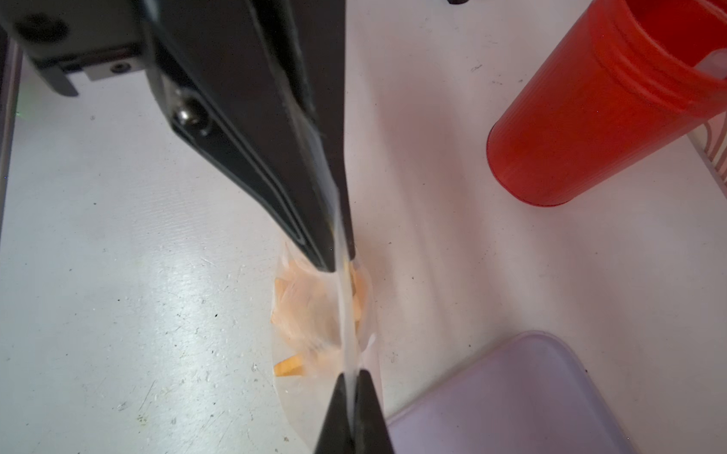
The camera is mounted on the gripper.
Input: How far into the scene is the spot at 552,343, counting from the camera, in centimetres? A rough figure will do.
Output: about 26 cm
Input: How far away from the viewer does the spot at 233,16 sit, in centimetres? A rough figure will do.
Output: about 7 cm
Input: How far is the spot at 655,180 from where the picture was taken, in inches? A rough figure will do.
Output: about 13 in
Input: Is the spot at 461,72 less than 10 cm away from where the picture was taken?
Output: no
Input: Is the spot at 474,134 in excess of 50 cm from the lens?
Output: no
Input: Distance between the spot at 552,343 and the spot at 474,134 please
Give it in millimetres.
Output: about 208 mm
